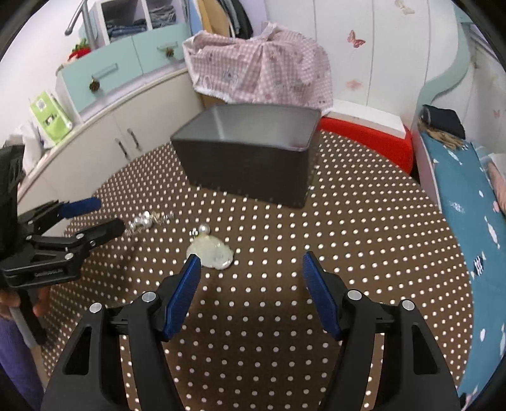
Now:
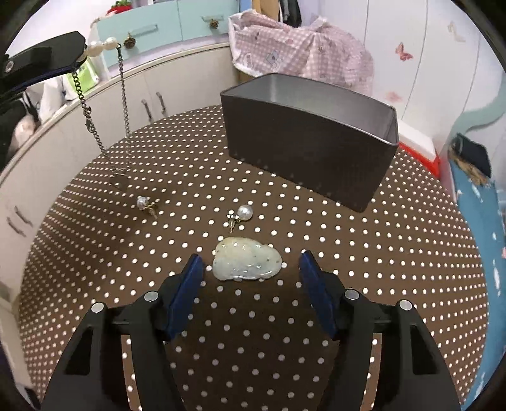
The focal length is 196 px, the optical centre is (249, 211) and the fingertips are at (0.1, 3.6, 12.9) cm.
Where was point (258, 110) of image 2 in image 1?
[202, 147]
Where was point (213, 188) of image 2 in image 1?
[180, 214]
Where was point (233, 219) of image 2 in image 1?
[196, 235]
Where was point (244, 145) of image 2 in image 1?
[199, 174]
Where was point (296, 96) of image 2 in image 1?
[237, 123]
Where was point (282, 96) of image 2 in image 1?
[226, 125]
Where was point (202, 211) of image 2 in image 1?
[173, 233]
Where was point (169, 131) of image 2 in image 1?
[141, 170]
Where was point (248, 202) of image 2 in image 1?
[206, 219]
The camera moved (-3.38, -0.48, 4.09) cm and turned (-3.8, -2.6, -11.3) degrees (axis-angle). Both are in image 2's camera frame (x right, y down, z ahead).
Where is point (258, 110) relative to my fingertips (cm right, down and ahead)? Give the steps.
Same point in image 1: (202, 147)
Lens distortion: too large to triangulate
Depth ≈ 13.5 cm
Right of the camera ≈ 0.7 cm
Down from the camera ≈ -7.6 cm
Offset = (right, down, depth) - fingertips = (0.7, -7.6, 13.5) - (0.1, 3.6, 12.9) = (0.6, -11.2, 0.6) cm
Would closing now pinch that exact spot? no
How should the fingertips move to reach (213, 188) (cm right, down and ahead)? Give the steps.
Same point in image 1: (180, 214)
Lens distortion: too large to triangulate
Depth ≈ 17.0 cm
Right of the camera = (x - centre x) * depth / focal length = (213 - 249) * 17.0 / 196 = -3.1 cm
Down from the camera = (y - centre y) * depth / focal length = (188 - 211) * 17.0 / 196 = -2.0 cm
Offset = (right, down, depth) - fingertips = (-3.1, -2.0, 17.0) - (0.1, 3.6, 12.9) = (-3.2, -5.6, 4.1) cm
Would closing now pinch that exact spot? no
